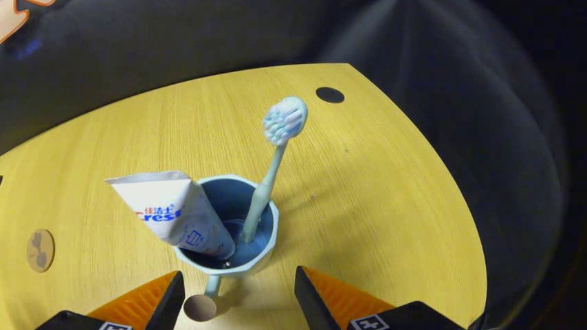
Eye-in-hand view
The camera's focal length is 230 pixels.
- Find out if the pale blue cup at (236, 258) is farther than 42 centimeters from the camera
Answer in JSON.
- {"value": false}
- Find out if the wooden desktop at (388, 204) is farther than 10 centimeters from the camera
Answer in JSON.
- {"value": true}
- Find out if the white toothpaste tube at (174, 212) is farther than 10 centimeters from the camera
Answer in JSON.
- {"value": false}
- Find out if the light blue toothbrush at (262, 195) is farther than 30 centimeters from the camera
Answer in JSON.
- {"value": false}
- Find out if pixel (191, 280) is farther than 7 centimeters from the camera
Answer in JSON.
- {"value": true}
- Find out if pixel (91, 143) is farther than 60 centimeters from the camera
Answer in JSON.
- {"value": false}
- Report the depth difference of pixel (107, 91) with respect to pixel (323, 173). Use centimeters. Answer in JSON.
- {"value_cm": 4}
- I'm wondering how far the light blue toothbrush at (262, 195) is from the pale blue cup at (236, 258). Use centimeters. Answer in JSON.
- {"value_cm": 11}
